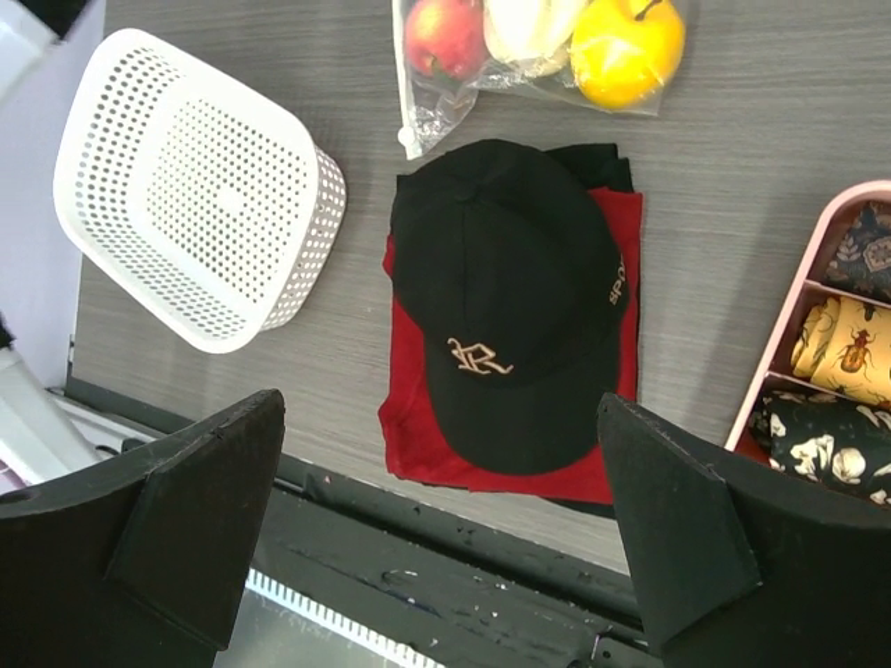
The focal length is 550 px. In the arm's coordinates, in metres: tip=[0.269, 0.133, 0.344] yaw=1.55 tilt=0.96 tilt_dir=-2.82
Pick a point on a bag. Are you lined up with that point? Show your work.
Bag: pixel (599, 54)
Spot straight below the gripper: (609, 359)
Offset right in the image: about -0.003 m
Offset up in the image: about 0.219 m
Image right, in the arm's axes = (cos(yaw), sin(yaw)) = (cos(1.55), sin(1.55)) = (0.021, 1.000)
Image up, in the arm's axes = (-sin(yaw), cos(yaw)) = (-1.000, 0.021)
Move = offset right * image right + offset up * image up = -0.003 * (0.021, 1.000) + 0.219 * (-1.000, 0.021) = (-0.219, 0.002) m
Target = tip + move = (0.269, 0.133) + (-0.219, 0.002) = (0.050, 0.135) m
Distance to move = sqrt((-0.219)^2 + 0.002^2) = 0.219 m
Lined up (within 0.02 m)? 0.219 >= 0.02, so no
